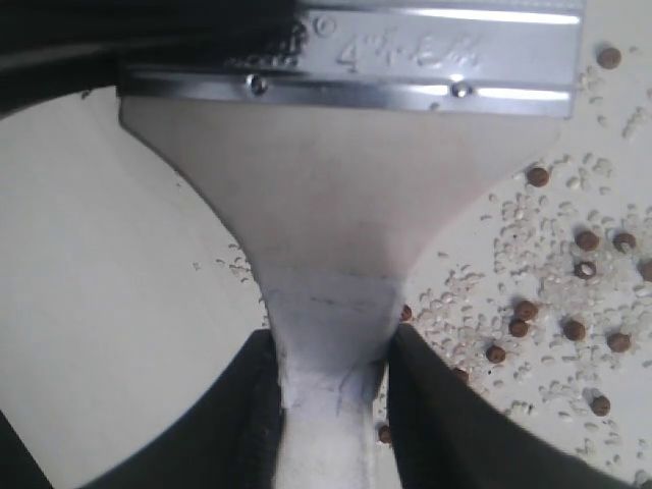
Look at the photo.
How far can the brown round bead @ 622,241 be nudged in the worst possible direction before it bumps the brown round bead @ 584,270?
10 millimeters.
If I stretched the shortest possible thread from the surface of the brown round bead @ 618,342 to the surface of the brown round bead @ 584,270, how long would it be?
23 millimeters.
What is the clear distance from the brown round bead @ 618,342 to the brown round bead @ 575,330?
8 millimeters.
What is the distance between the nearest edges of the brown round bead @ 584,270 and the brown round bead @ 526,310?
20 millimeters.
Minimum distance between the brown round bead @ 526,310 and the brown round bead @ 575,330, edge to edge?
11 millimeters.
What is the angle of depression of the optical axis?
69°.
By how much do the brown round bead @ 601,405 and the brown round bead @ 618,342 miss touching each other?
19 millimeters.
